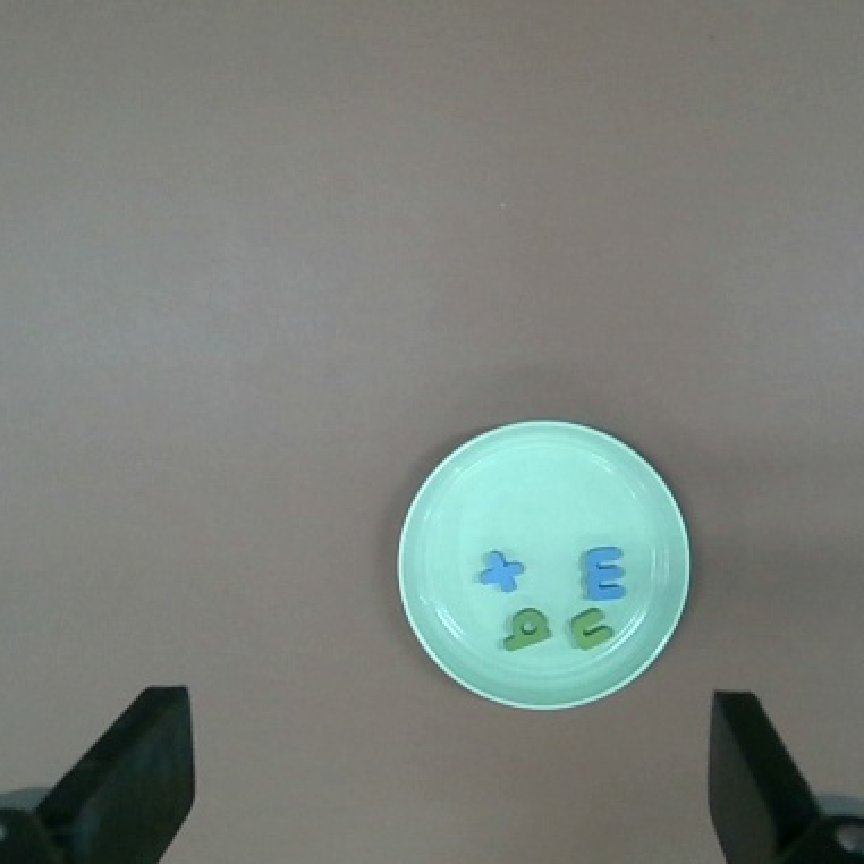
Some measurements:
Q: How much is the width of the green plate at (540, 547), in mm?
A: 199
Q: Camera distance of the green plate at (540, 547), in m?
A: 0.624
